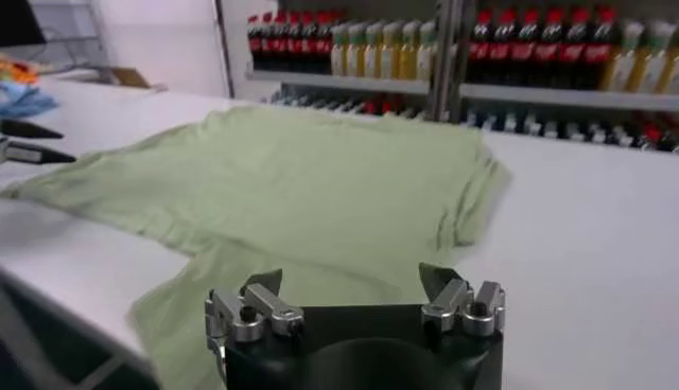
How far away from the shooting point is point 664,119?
1.207m

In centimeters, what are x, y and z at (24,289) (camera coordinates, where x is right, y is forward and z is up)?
(-29.3, 32.1, -8.4)

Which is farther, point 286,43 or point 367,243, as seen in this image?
point 286,43

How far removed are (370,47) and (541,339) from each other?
52.20 inches

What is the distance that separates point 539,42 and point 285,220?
3.836 feet

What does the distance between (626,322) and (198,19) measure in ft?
9.144

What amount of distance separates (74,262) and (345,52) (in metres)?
1.300

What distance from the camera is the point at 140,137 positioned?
25.74 inches

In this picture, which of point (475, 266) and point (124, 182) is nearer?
point (475, 266)

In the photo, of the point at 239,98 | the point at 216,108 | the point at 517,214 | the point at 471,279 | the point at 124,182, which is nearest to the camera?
the point at 471,279

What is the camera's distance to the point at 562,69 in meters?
1.150

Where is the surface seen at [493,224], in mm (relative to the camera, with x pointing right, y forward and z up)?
(162, 378, -27)

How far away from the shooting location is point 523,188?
446 mm

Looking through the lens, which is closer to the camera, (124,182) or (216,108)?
(124,182)

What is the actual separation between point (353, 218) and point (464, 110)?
127.4 centimetres

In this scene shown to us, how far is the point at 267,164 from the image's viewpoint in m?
0.513

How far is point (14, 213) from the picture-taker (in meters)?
0.422

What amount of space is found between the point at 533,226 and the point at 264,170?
0.345 meters

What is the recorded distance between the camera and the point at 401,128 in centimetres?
63.6

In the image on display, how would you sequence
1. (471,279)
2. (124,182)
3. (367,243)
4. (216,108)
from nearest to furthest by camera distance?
(471,279)
(367,243)
(124,182)
(216,108)

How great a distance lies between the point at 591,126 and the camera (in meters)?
1.272

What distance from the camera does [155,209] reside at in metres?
0.409

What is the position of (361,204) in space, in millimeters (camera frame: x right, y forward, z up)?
(21, 414, -6)
